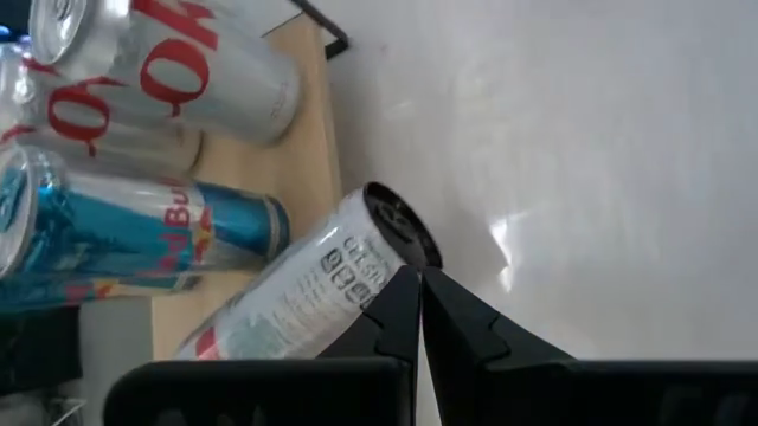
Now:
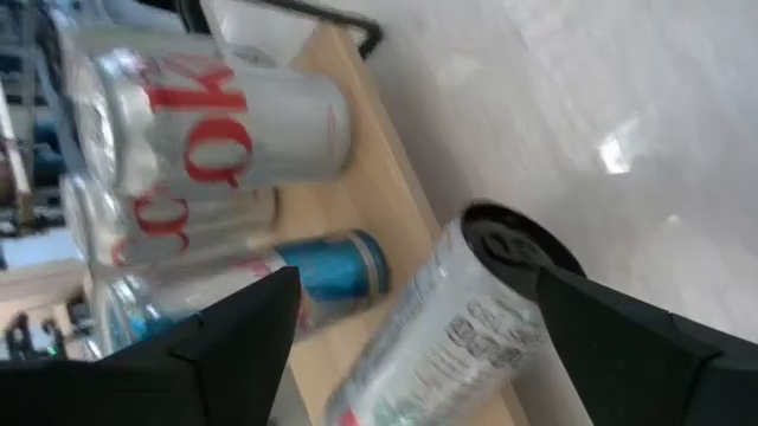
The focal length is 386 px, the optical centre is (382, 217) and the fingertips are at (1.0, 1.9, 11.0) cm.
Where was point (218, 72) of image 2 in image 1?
[202, 8]
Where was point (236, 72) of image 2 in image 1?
[217, 17]
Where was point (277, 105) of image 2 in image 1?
[242, 61]
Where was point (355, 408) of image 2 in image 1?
[219, 327]
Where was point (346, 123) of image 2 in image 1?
[294, 102]
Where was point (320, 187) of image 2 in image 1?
[247, 151]
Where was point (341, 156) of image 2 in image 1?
[279, 128]
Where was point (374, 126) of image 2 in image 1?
[318, 113]
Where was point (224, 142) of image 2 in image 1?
[184, 68]
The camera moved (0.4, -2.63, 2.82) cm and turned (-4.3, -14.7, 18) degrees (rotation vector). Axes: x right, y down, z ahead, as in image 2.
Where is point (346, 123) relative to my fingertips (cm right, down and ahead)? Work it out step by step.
Same point in image 1: (294, 102)
Lens distortion: small
With the camera's turn undone = (294, 102) rotated by (4.3, 14.7, -18) degrees = (357, 92)
Disparity in y = 92 - 123 = -31 px
Pixels from centre = 92 - 217 = -125 px
Depth = (focal length × move down - pixels from centre × move ahead) / disparity = (386 × (-2.63) - (-125) × 2.82) / (-31) = (-1015.18 - (-352.5)) / (-31) = -662.68 / (-31) = 21.4 cm
Right of the camera = (x - centre x) × depth / focal length = (346 - 382) × 21.4 / 386 = -2.0 cm
Down from the camera = (y - centre y) × depth / focal length = (123 - 217) × 21.4 / 386 = -5.2 cm
From the fingertips = (right, down, depth) - fingertips = (-2.0, -5.2, 21.4) - (1.0, 1.9, 11.0) = (-3.0, -7.1, 10.4) cm
Is that point where the fingertips would close? no
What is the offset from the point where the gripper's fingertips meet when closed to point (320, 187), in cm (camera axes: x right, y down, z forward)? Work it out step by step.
Same point in image 1: (247, 151)
Lens distortion: small
With the camera's turn undone = (247, 151) rotated by (4.3, 14.7, -18) degrees = (331, 154)
Disparity in y = 154 - 187 = -33 px
Pixels from centre = 154 - 217 = -63 px
Depth = (focal length × move down - pixels from centre × move ahead) / disparity = (386 × (-2.63) - (-63) × 2.82) / (-33) = (-1015.18 - (-177.66)) / (-33) = -837.52 / (-33) = 25.4 cm
Right of the camera = (x - centre x) × depth / focal length = (320 - 382) × 25.4 / 386 = -4.1 cm
Down from the camera = (y - centre y) × depth / focal length = (187 - 217) × 25.4 / 386 = -2.0 cm
From the fingertips = (right, down, depth) - fingertips = (-4.1, -2.0, 25.4) - (1.0, 1.9, 11.0) = (-5.1, -3.9, 14.4) cm
Is that point where the fingertips would close? no
